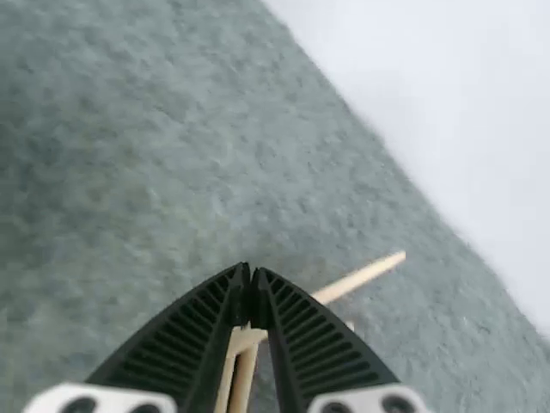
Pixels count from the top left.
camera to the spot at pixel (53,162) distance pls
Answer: 12.9 cm
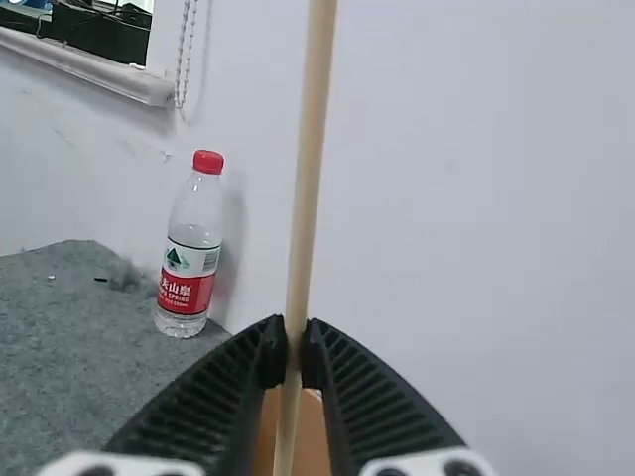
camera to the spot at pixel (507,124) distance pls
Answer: 40.8 cm
